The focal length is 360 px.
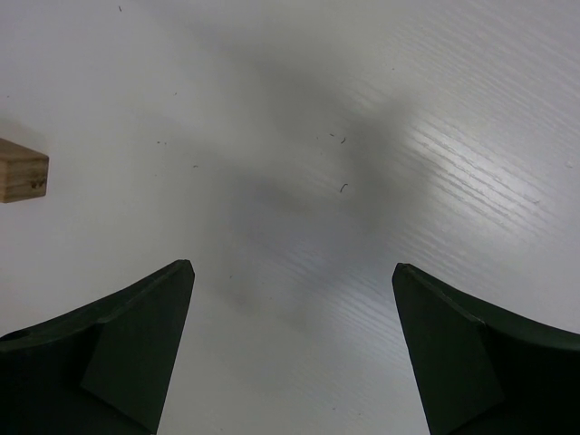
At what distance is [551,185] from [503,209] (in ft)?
0.08

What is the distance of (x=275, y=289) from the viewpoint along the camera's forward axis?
0.23 metres

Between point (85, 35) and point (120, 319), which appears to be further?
point (85, 35)

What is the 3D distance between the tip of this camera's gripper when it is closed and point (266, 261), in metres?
0.08

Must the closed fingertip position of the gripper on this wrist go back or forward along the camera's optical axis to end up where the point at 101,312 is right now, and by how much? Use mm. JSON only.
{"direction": "back", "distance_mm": 58}

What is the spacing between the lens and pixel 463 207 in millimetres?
191

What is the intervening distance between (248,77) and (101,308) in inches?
5.93

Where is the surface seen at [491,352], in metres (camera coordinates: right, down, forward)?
(0.042, 0.028, 0.075)

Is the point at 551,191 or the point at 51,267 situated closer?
the point at 551,191

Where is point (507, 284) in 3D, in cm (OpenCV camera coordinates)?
(11.7, 3.4, 19.5)

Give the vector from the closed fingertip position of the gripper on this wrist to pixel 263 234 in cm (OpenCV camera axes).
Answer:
(-1.8, -1.4, 7.0)

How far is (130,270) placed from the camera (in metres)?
0.25

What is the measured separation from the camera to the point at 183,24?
20.1 cm

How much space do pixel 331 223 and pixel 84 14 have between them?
0.635 ft

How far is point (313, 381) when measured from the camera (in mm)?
235

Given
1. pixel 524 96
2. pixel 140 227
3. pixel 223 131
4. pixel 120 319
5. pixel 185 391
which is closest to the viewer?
pixel 120 319

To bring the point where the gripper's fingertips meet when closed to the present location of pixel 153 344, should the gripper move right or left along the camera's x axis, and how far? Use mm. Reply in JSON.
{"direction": "left", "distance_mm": 41}

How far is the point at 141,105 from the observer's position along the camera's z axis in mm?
217

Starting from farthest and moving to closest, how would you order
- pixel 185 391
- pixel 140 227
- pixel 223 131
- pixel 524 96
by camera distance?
pixel 185 391 > pixel 140 227 > pixel 223 131 > pixel 524 96

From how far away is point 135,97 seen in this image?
0.22m

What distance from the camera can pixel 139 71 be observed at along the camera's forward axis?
213 mm

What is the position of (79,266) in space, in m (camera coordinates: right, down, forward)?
(-0.157, 0.033, 0.255)

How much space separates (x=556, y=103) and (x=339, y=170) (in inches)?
4.35

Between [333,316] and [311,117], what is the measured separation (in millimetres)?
120

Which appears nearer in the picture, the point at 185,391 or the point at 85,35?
the point at 85,35

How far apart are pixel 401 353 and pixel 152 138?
0.20 m

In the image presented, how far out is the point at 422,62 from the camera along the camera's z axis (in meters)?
0.18
